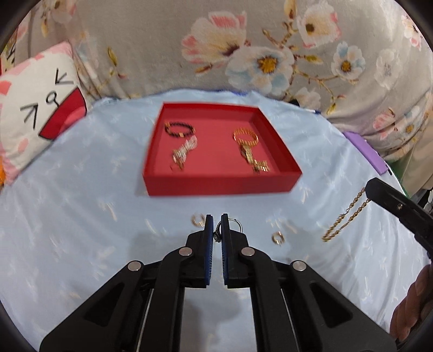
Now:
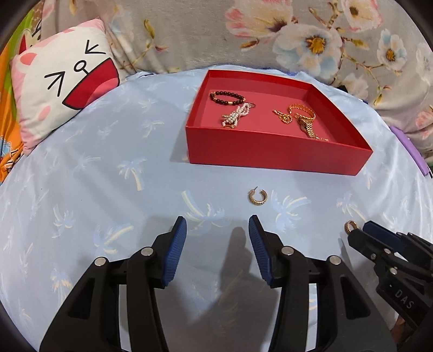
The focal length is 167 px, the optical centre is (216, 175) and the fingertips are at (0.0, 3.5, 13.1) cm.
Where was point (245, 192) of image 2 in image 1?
[190, 217]
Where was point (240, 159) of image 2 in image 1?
[186, 192]
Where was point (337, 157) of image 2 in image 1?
[267, 182]
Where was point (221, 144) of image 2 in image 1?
[169, 185]
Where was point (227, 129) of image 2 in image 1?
[174, 174]
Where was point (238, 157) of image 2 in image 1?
[185, 191]
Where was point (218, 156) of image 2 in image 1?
[169, 192]
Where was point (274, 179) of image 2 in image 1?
[214, 204]
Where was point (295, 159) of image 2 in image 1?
[229, 188]
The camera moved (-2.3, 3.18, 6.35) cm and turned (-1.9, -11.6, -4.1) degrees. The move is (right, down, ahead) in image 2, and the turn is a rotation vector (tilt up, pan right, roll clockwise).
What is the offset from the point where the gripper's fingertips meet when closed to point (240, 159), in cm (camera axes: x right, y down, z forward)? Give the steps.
Match in image 1: (186, 192)
Lens distortion: small
Without the rotation = (186, 192) rotated by (1.9, 11.6, 4.1) degrees = (219, 185)
Parallax in y = 185 - 159 = 26 px
Pixels from centre = 185 - 175 = 10 px
Depth = (focal length × move down - pixels from centre × move ahead) / parallax = (167 × 3.18 - 10 × 6.35) / 26 = (531.06 - 63.5) / 26 = 467.56 / 26 = 18.0 cm
Right of the camera = (x - centre x) × depth / focal length = (240 - 216) × 18.0 / 167 = 2.6 cm
Down from the camera = (y - centre y) × depth / focal length = (159 - 175) × 18.0 / 167 = -1.7 cm
From the fingertips = (right, down, depth) - fingertips = (2.6, -1.7, 18.0) - (0.0, 3.5, 13.1) = (2.6, -5.2, 4.9) cm
Between the fingers? no
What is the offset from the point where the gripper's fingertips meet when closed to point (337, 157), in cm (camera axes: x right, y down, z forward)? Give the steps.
Match in image 1: (267, 182)
Lens distortion: too large to triangulate
Depth by eye ≈ 16.0 cm
Right of the camera ≈ 14.4 cm
Down from the camera ≈ -2.2 cm
From the fingertips = (right, down, depth) - fingertips = (14.4, -2.2, 16.0) - (0.0, 3.5, 13.1) = (14.4, -5.7, 2.9) cm
Between the fingers? no
